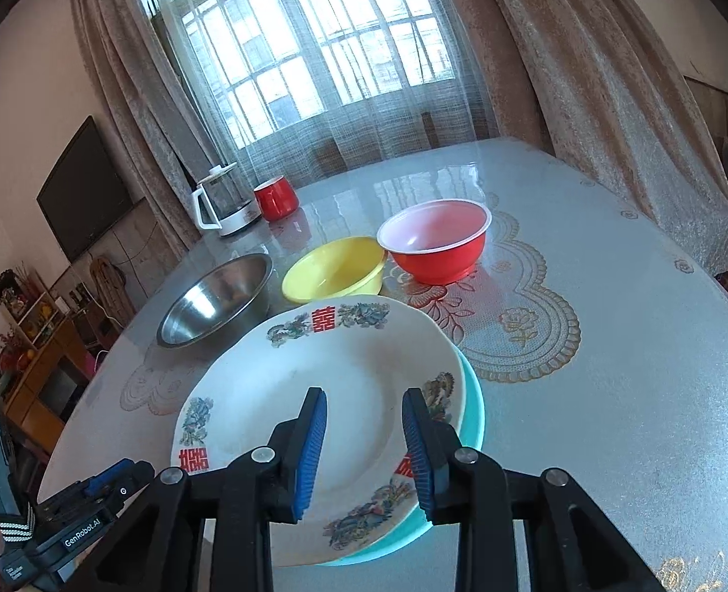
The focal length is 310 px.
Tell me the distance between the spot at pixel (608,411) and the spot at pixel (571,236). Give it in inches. I get 8.9 inches.
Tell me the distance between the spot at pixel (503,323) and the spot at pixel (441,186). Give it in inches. I get 14.4 inches.
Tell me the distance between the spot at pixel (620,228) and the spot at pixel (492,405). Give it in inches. I get 11.5 inches.
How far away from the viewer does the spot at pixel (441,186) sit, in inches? About 20.7 inches from the camera.
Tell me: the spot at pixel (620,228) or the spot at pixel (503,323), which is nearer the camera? Closer: the spot at pixel (503,323)
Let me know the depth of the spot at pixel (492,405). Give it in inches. I'd estimate 7.2 inches.
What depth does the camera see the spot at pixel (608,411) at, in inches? Around 5.6 inches.
